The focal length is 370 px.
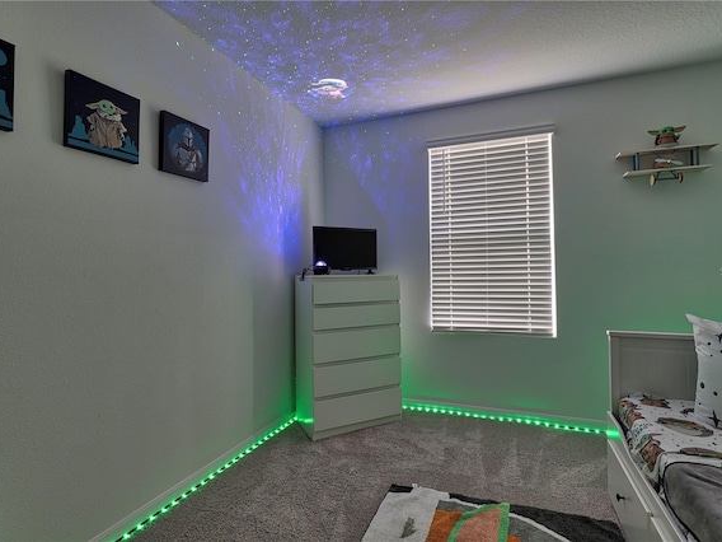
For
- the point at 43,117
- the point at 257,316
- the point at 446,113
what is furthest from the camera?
the point at 446,113

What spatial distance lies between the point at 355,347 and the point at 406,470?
2.77 feet

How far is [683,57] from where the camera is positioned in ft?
7.59

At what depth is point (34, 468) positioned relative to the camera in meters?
1.33

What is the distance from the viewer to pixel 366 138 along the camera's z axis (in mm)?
3243

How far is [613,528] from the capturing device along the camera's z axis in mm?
1596

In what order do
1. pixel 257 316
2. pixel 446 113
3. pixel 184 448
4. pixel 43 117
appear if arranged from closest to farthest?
pixel 43 117, pixel 184 448, pixel 257 316, pixel 446 113

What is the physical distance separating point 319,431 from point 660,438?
1.83 meters

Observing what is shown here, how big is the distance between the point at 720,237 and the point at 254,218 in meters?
2.98

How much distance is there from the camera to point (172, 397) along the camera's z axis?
187 cm

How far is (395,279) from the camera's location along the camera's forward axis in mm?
2836

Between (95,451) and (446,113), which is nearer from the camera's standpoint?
(95,451)

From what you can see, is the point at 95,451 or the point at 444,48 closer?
the point at 95,451

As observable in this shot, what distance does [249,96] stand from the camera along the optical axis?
2440 mm

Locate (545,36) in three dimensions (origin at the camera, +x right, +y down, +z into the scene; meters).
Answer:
(1.01, -1.29, 2.06)

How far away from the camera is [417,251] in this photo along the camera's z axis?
3111mm

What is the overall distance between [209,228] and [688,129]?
121 inches

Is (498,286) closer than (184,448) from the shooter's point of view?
No

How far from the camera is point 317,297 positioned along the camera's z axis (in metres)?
2.55

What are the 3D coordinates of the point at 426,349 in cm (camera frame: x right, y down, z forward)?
(54, 64, 307)

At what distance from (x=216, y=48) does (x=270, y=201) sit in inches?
37.5

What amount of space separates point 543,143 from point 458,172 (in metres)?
0.63

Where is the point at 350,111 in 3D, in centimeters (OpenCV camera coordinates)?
(-9, -130, 304)
